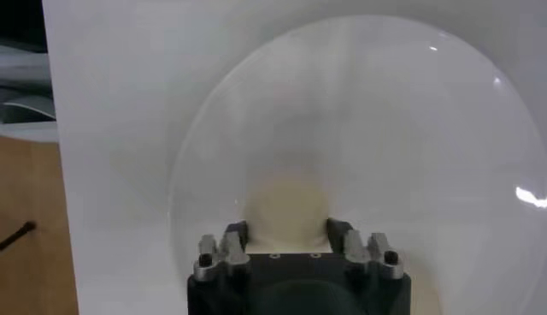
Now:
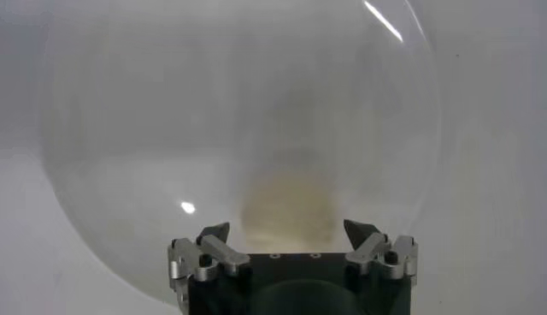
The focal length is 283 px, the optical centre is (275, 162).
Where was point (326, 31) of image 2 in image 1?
[426, 118]
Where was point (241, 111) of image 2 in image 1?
[344, 198]
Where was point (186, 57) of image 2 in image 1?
[293, 153]
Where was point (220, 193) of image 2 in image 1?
hidden
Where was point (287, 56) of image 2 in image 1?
[388, 144]
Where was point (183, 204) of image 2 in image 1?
hidden
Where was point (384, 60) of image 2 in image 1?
[486, 141]
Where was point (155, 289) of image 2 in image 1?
out of view
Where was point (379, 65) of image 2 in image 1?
[481, 147]
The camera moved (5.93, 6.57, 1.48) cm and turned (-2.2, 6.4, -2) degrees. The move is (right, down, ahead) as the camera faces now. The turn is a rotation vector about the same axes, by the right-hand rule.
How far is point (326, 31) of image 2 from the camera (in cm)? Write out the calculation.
In image 1: (426, 118)
Lens distortion: small
Corrected for the turn = (426, 118) rotated by (2.2, -6.4, 2) degrees = (390, 114)
Shift in y = 114 − 31 = 83 px
Pixels from centre = 114 − 162 = -48 px
Depth = (focal length × move down − pixels from centre × move ahead) ÷ shift = (283 × 6.57 − (-48) × 1.48) ÷ 83 = (1859.31 − (-71.04)) ÷ 83 = 1930.35 ÷ 83 = 23.3 cm
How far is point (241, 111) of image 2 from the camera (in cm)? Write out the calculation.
In image 1: (344, 198)
Lens distortion: small
Corrected for the turn = (344, 198) rotated by (2.2, -6.4, 2) degrees = (310, 188)
Shift in y = 188 − 111 = 77 px
Pixels from centre = 188 − 162 = 26 px
Depth = (focal length × move down − pixels from centre × move ahead) ÷ shift = (283 × 6.57 − 26 × 1.48) ÷ 77 = (1859.31 − 38.48) ÷ 77 = 1820.83 ÷ 77 = 23.6 cm
